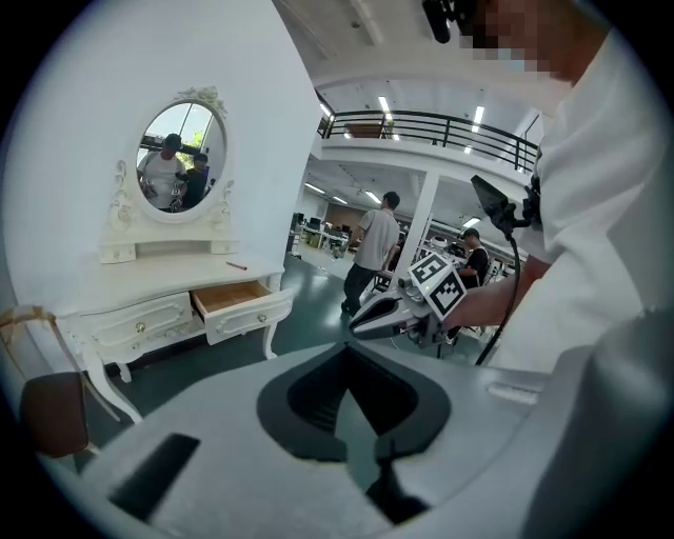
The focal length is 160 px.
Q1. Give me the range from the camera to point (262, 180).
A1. Depth: 87.0 cm.

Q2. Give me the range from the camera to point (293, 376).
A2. Depth: 6.6 cm.

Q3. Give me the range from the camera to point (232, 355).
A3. Depth: 90.8 cm.

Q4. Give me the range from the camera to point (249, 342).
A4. Depth: 107.3 cm.

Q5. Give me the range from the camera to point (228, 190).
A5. Depth: 70.8 cm.

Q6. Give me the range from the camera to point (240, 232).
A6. Depth: 88.6 cm.

